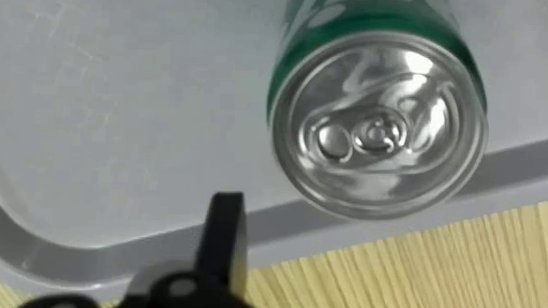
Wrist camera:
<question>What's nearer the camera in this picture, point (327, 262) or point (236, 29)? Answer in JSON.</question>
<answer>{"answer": "point (236, 29)"}</answer>
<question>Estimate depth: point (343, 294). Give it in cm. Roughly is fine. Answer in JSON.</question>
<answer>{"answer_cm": 33}</answer>
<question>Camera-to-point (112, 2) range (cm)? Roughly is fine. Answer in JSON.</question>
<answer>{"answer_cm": 26}</answer>
